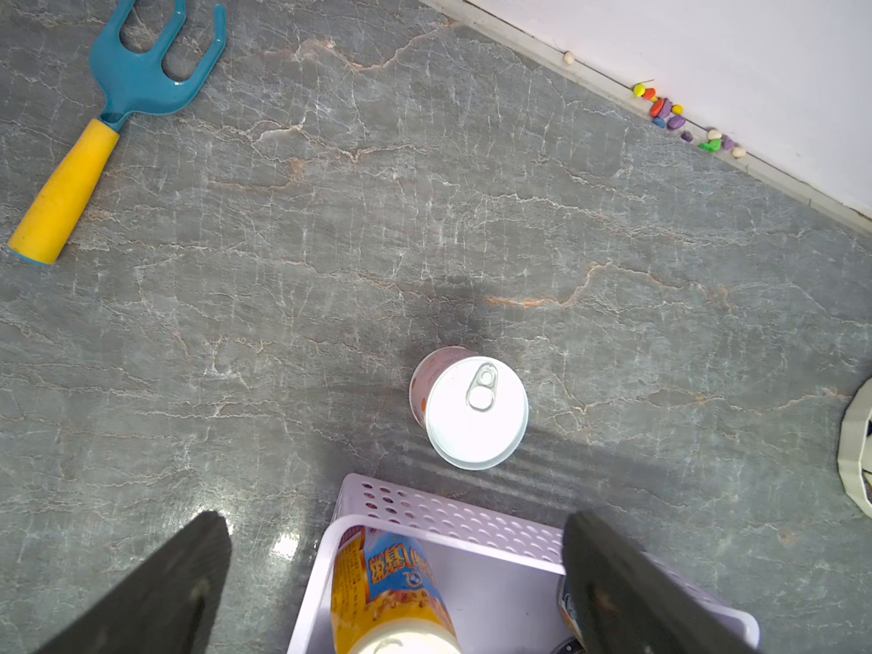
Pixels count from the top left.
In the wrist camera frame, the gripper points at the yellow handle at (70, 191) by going up.
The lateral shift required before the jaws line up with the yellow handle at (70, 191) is 0.22 metres to the left.
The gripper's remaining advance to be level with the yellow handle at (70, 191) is 0.20 metres.
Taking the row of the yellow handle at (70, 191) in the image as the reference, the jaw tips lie below it.
